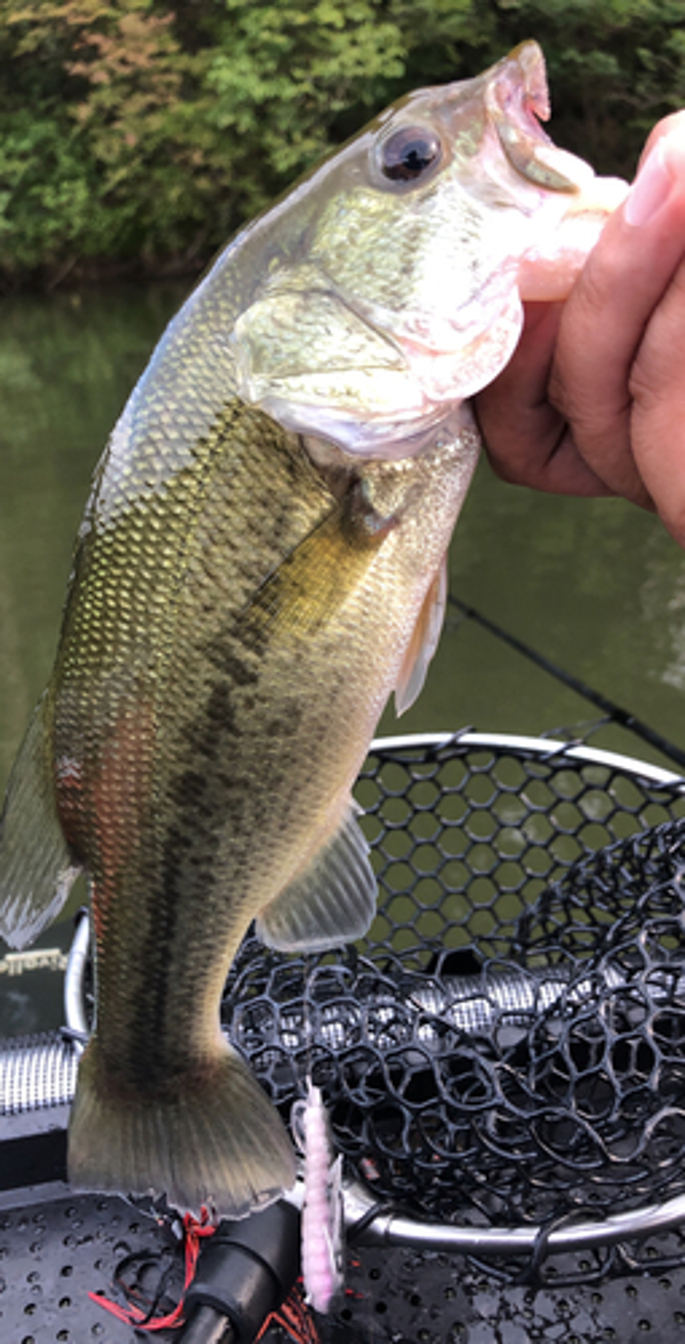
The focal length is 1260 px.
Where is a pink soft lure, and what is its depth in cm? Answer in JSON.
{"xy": [321, 1202], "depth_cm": 44.2}
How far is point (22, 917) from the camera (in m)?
0.450
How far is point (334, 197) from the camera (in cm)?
42.8
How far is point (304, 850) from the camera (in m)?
0.449
